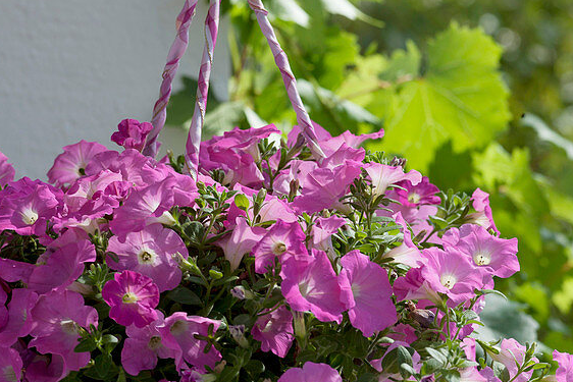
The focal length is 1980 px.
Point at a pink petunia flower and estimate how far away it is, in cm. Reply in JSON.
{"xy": [367, 294], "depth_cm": 129.8}
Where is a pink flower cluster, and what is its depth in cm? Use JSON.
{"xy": [180, 362], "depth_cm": 129.4}
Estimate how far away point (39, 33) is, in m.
1.951
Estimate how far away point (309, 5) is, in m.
1.994
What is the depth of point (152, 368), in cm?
130.1
